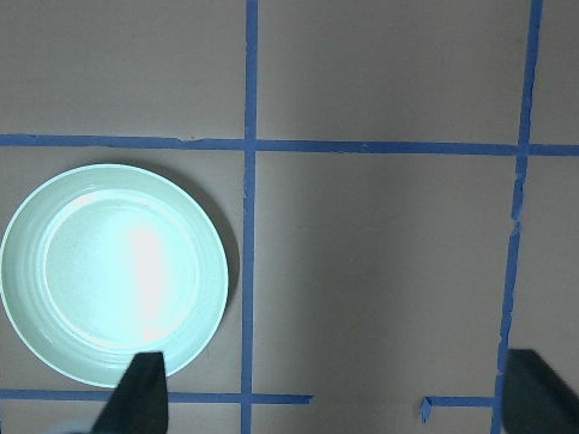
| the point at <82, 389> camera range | 0.524 m |
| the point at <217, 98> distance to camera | 0.485 m |
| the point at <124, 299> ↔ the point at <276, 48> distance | 0.259 m |
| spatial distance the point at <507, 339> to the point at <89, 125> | 0.424 m |
